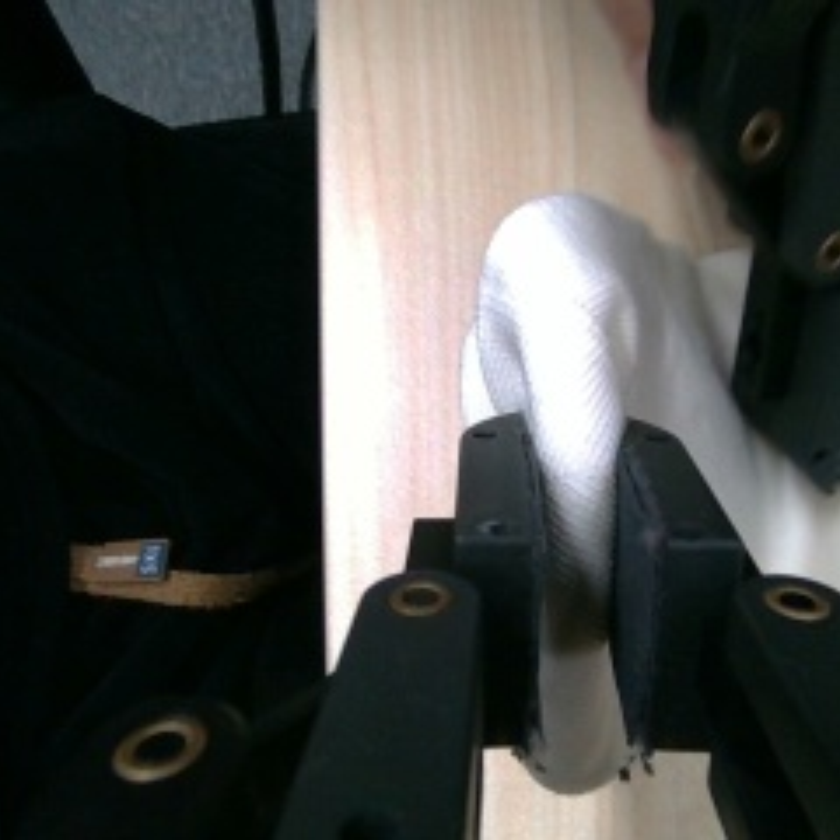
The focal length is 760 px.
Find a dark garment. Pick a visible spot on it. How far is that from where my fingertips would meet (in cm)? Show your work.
Where the fingertips would meet: pixel (549, 464), depth ≈ 11.2 cm
Dark garment: pixel (33, 334), depth ≈ 25.2 cm
Forward = object depth − fingertip depth = 25.2 − 11.2 = 14.0 cm
Right of the fingertips ≈ -16.1 cm
Down from the fingertips ≈ -3.5 cm
Total distance = √(forward² + right² + down²) = √(14.0² + (-16.1)² + (-3.5)²) = 21.6 cm
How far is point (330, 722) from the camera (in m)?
0.054
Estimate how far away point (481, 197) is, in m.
0.171
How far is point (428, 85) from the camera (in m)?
0.179
